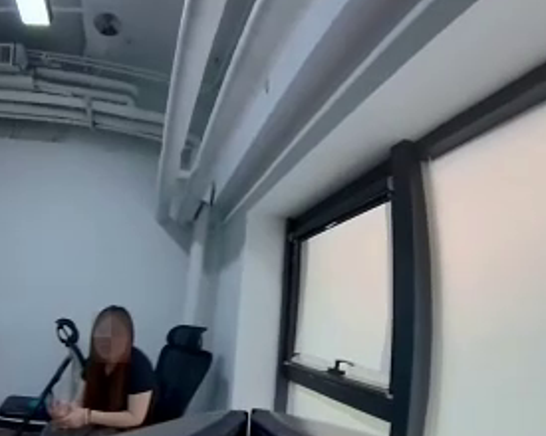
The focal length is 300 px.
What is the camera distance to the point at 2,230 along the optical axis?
2.019 m

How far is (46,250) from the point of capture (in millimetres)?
2132

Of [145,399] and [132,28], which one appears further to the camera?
[132,28]

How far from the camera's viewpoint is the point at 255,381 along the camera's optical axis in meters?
1.515

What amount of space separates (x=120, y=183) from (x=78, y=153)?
0.508 meters

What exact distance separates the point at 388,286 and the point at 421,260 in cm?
19.6

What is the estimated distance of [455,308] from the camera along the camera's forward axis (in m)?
0.783

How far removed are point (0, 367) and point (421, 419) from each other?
2.930 m

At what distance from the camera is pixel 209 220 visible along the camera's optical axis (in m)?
2.334

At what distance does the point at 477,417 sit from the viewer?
0.602 metres

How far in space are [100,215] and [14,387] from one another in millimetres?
1671

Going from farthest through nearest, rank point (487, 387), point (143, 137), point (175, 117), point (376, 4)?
point (143, 137), point (175, 117), point (376, 4), point (487, 387)

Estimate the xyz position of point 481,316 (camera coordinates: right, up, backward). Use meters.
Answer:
(0.569, -0.245, -0.698)

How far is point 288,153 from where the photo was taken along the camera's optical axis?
4.323 ft

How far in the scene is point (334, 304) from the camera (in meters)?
1.340

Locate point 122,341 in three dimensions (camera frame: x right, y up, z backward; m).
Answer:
(-0.703, -0.563, -1.210)

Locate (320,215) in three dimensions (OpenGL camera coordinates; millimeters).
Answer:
(245, 17, -1546)

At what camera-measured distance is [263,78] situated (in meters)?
1.052

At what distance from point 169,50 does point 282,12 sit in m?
1.955

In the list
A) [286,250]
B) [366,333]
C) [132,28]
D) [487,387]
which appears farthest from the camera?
[132,28]

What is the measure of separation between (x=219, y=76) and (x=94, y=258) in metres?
1.943

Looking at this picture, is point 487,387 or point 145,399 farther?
point 145,399

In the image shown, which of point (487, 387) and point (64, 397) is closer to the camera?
point (487, 387)
